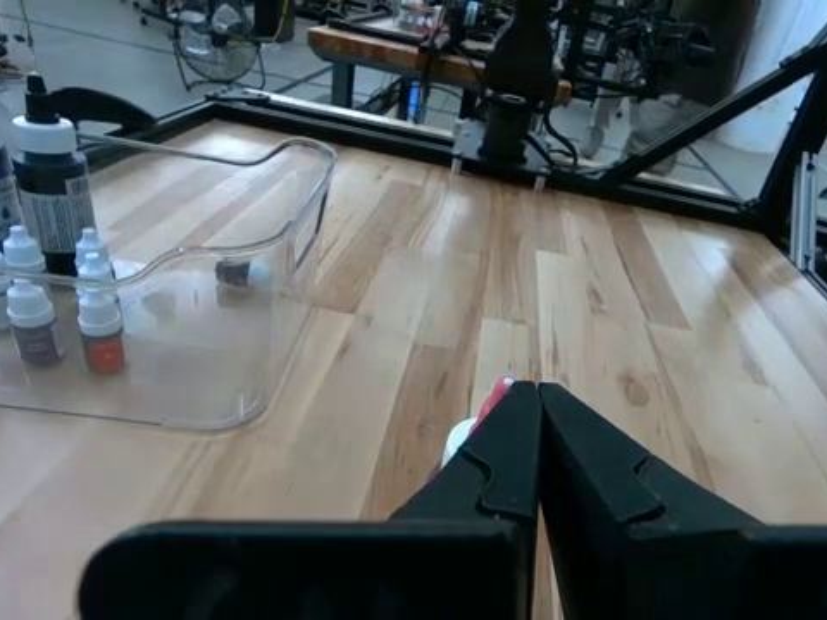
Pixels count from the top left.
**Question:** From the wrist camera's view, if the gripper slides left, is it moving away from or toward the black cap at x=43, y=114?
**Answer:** toward

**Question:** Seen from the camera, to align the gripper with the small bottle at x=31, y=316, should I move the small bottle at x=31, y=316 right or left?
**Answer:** right

